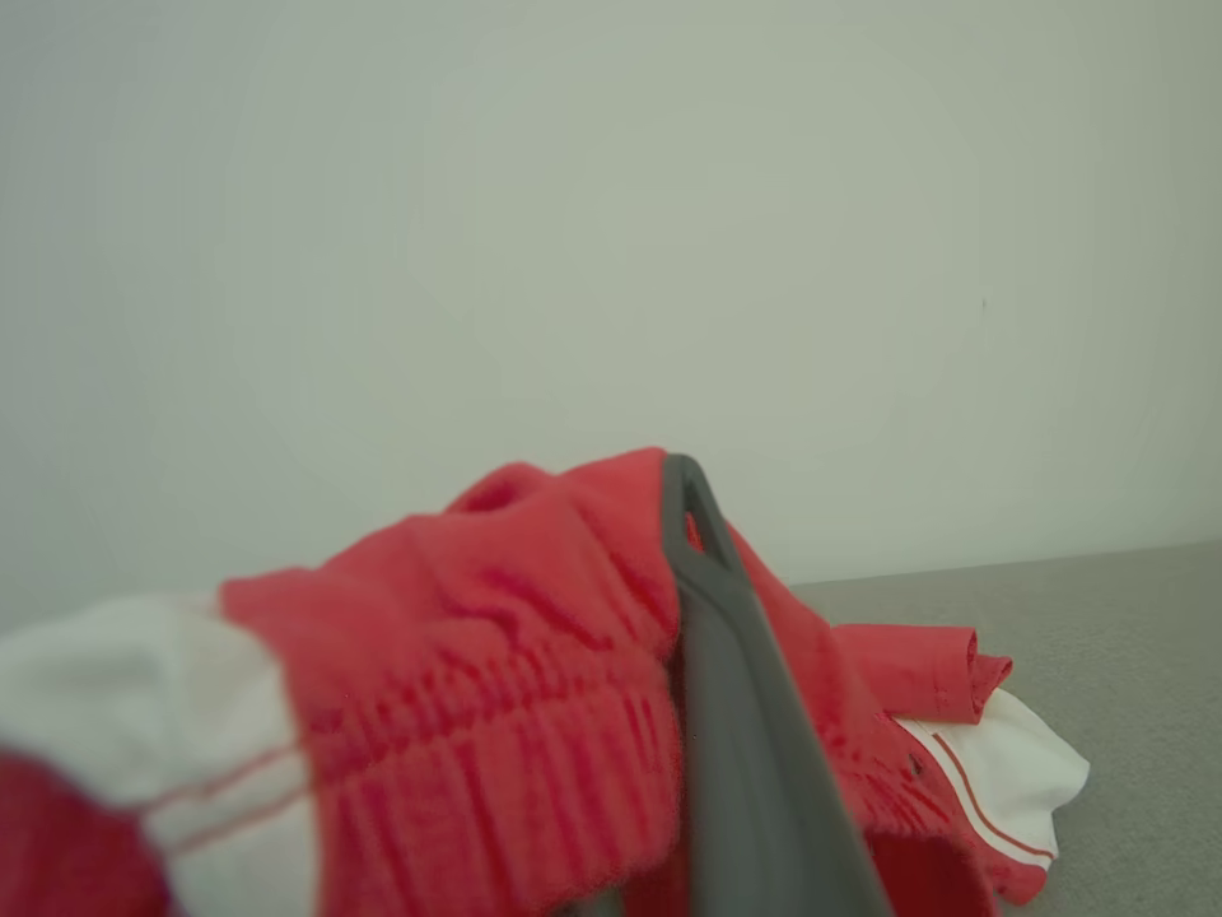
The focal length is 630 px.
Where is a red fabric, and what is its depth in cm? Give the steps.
Location: (934, 679)
Edges: (920, 718), (922, 627)
Apparent span = √((922 − 920)² + (718 − 627)²) = 91 px
Physical span ≈ 4.6 cm
Distance from the camera = focal length × physical span / apparent span = 630 × 4.6 / 91 = 31.8 cm
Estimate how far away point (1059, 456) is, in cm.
63.4
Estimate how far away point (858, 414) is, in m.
0.602
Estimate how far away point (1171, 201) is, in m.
0.566
